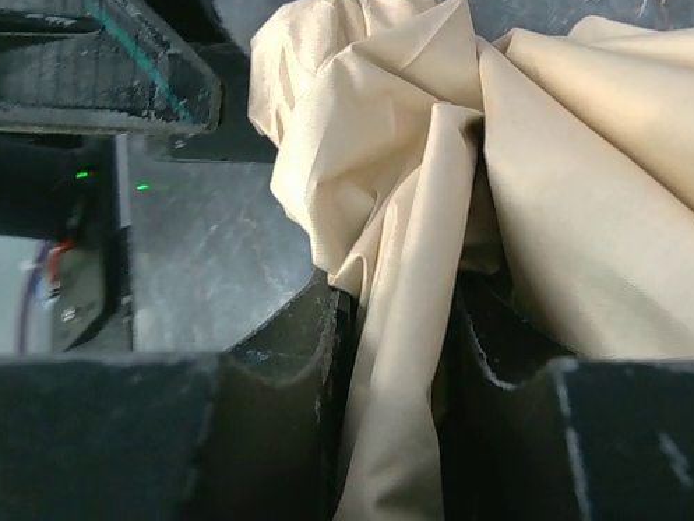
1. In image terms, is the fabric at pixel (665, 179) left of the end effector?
No
